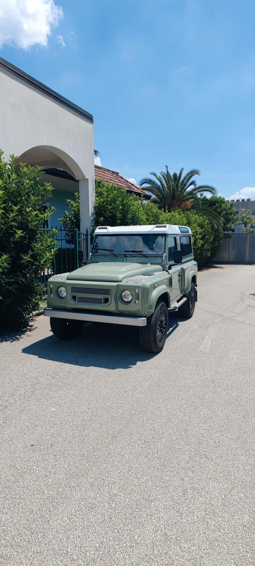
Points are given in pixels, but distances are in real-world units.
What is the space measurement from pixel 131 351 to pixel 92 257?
6.67 ft

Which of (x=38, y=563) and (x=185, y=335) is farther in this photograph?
(x=185, y=335)

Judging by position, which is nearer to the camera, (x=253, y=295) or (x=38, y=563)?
(x=38, y=563)

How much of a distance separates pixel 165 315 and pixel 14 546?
12.9 feet

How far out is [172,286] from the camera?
618 centimetres

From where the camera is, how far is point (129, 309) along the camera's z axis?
15.9ft

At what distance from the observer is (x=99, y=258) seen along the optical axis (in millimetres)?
6534

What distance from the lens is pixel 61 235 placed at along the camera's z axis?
998 centimetres

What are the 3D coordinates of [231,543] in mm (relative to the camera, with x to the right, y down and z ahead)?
(614, 1544, 2107)

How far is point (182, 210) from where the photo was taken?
20053 millimetres

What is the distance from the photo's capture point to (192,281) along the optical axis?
8.10m

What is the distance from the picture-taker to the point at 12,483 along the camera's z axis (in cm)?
262

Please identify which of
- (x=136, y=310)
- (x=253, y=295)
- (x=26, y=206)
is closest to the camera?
(x=136, y=310)

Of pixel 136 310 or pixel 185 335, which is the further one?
pixel 185 335

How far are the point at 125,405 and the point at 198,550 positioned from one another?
1.79 metres

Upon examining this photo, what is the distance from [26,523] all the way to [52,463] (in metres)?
0.58

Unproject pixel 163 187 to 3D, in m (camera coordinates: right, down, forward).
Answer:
(2.05, -5.41, 19.87)

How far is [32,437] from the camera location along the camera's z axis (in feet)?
10.5

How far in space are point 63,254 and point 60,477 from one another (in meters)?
7.89

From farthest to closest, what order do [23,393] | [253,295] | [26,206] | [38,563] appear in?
[253,295] > [26,206] > [23,393] > [38,563]

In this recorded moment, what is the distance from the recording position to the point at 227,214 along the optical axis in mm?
24718

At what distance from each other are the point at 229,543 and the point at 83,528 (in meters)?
0.88

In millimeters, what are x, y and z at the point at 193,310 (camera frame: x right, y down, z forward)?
(1555, 655, 8294)
